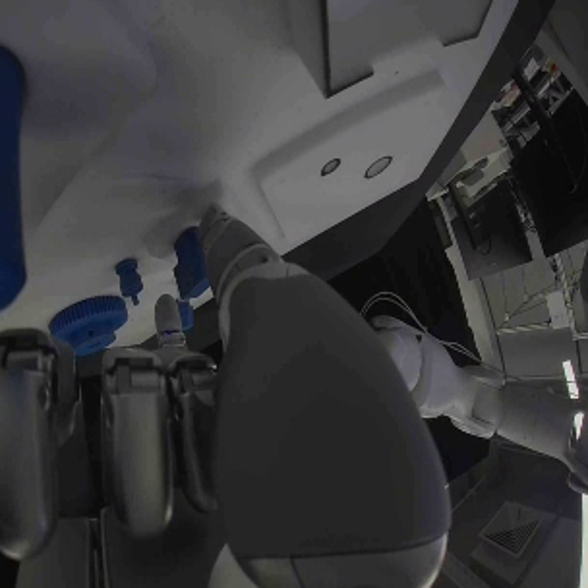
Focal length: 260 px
Does pixel column 407, row 68 lie beyond 68 mm of the camera? Reply YES or NO. YES
For pixel column 271, row 213 and pixel column 35, row 231, which is farther from the camera? Pixel column 271, row 213
What is the depth value of pixel column 306, row 120 (millimetres)? 115 mm
Of the two, pixel column 362, row 140 and pixel column 424, row 294, which is closest to the camera? Pixel column 362, row 140
Please compute the straight-line distance between pixel column 424, row 294 and pixel column 271, row 213. Report lengths in millimetres. 1427 mm
Is it more than 50 mm from the camera to pixel column 202, row 155? Reply YES or NO. YES
What's the length of the vector from pixel column 306, row 120 to pixel column 202, row 155 (millimetres)? 51 mm
Measure how far pixel column 407, row 68 and pixel column 35, row 231 are from each other. Report lengths in millimetres. 176 mm
